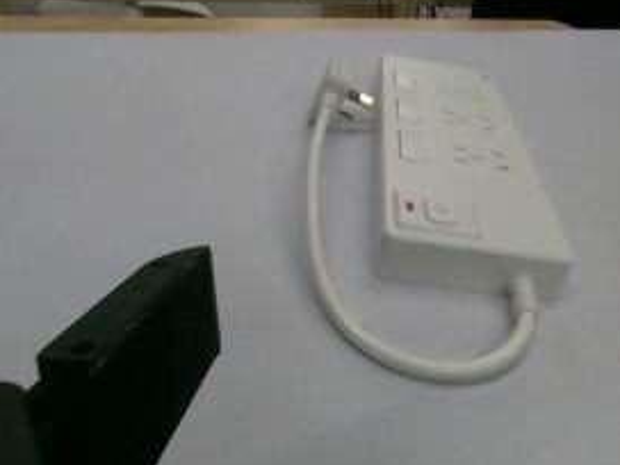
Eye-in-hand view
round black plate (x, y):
Not in frame.
